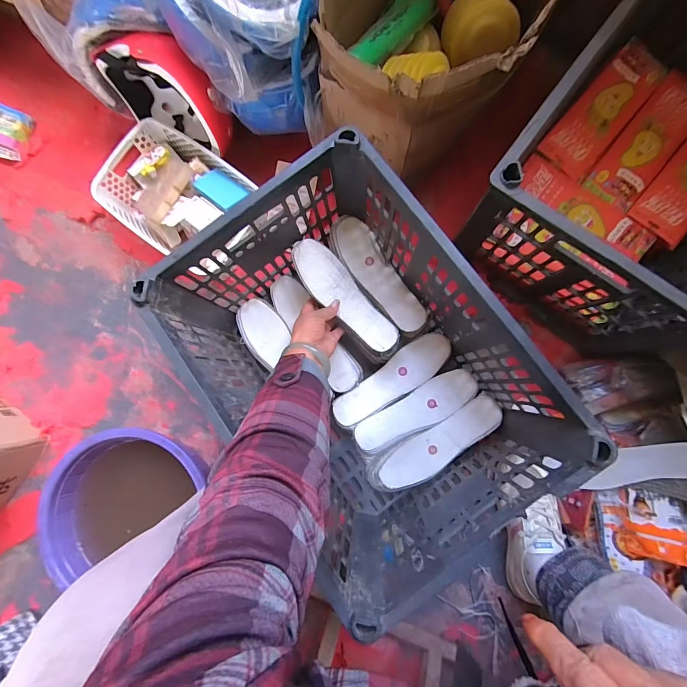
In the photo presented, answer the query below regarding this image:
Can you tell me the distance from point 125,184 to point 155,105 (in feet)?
0.58

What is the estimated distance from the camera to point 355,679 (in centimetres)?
22.5

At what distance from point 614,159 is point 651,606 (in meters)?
0.66

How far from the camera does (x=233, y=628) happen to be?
6.30 inches

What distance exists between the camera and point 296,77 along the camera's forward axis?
512 mm

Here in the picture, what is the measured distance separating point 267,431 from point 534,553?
1.604 ft

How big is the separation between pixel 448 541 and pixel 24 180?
1.08 meters

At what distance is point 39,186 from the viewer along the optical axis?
0.75 metres

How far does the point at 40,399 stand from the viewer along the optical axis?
0.71 metres

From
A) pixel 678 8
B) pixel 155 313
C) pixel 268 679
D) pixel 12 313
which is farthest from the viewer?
pixel 12 313

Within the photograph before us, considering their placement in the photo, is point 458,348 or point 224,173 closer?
point 458,348

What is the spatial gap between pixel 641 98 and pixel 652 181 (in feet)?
0.49

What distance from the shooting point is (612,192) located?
59.0 centimetres

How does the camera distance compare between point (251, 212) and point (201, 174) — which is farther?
point (201, 174)

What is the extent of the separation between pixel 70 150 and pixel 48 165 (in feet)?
0.19

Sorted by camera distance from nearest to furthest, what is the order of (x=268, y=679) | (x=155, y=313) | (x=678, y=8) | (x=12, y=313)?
(x=268, y=679)
(x=155, y=313)
(x=678, y=8)
(x=12, y=313)

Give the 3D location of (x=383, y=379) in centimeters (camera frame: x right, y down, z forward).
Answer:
(7.1, 6.4, 61.2)

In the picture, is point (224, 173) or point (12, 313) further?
point (12, 313)

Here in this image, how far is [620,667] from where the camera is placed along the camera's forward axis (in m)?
0.18

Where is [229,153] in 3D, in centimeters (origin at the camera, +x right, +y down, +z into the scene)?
(-24.2, -40.2, 72.9)

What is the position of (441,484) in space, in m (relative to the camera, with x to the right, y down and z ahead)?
(0.157, 0.225, 0.550)

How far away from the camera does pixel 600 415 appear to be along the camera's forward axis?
1.906ft

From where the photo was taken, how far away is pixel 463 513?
1.423 feet
